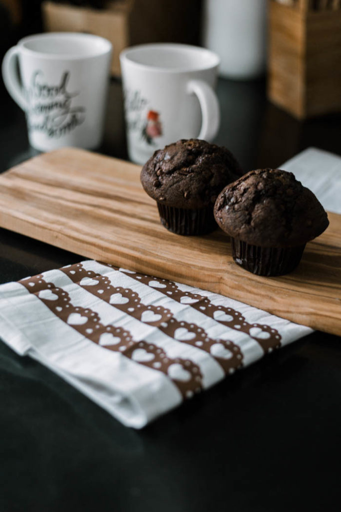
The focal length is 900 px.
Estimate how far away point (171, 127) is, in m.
0.81
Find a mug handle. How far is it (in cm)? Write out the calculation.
Pixel: (206, 108)
Edge pixels: (199, 80), (212, 139)
Size in pixels = sqrt((212 - 199)^2 + (139 - 80)^2) = 60 px
Real size: about 5.3 cm
Distance = focal length * real size / size in pixels = 900 * 5.3 / 60 = 79.5 cm
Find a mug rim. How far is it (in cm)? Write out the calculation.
Pixel: (170, 46)
Edge pixels: (120, 55), (219, 60)
Size in pixels = sqrt((219 - 120)^2 + (60 - 55)^2) = 99 px
Real size: about 9.3 cm
Distance = focal length * real size / size in pixels = 900 * 9.3 / 99 = 84.5 cm
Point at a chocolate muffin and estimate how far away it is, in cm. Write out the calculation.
Pixel: (269, 220)
Edge pixels: (236, 180), (300, 259)
Size in pixels = sqrt((300 - 236)^2 + (259 - 180)^2) = 102 px
Real size: about 7.2 cm
Distance = focal length * real size / size in pixels = 900 * 7.2 / 102 = 63.5 cm
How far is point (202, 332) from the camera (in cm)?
60.3
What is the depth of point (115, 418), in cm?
55.9
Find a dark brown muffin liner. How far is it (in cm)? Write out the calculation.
Pixel: (265, 258)
Edge pixels: (232, 254), (299, 261)
Size in pixels = sqrt((299 - 232)^2 + (261 - 254)^2) = 67 px
Real size: about 4.9 cm
Distance = focal length * real size / size in pixels = 900 * 4.9 / 67 = 65.8 cm
